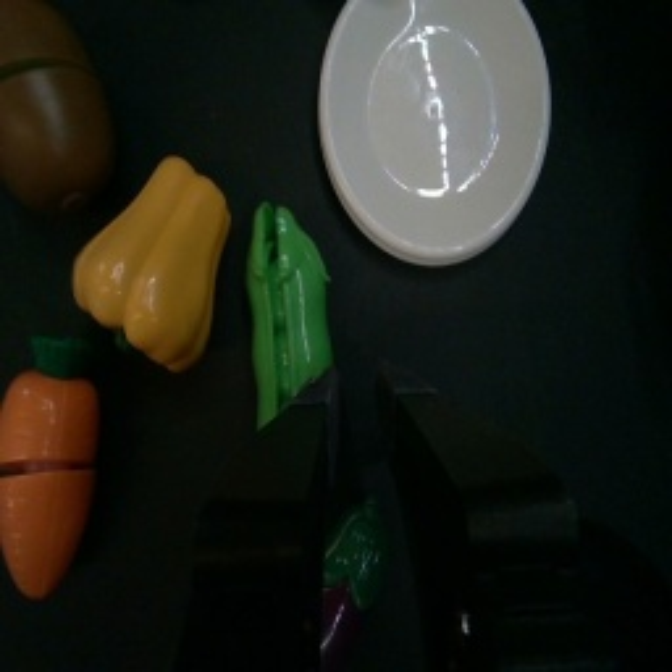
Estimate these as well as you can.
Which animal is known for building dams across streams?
Beavers are known for building dams across streams.
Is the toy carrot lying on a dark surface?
Yes, the toy carrot is lying on a dark surface.
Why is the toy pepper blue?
The toy pepper isn't blue; it's yellow.
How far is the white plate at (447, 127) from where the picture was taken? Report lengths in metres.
approx. 0.190 m
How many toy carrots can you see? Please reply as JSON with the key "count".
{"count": 1}
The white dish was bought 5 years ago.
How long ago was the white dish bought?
5 years ago
